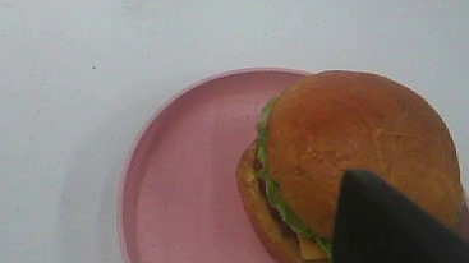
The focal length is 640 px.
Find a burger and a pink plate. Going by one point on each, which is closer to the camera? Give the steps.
Burger: at (353, 147), depth: about 31.2 cm
Pink plate: at (188, 236), depth: about 37.0 cm
Comparison: 31.2 < 37.0
Answer: burger
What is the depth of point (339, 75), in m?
0.351
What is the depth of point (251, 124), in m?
0.423
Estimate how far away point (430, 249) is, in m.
0.092
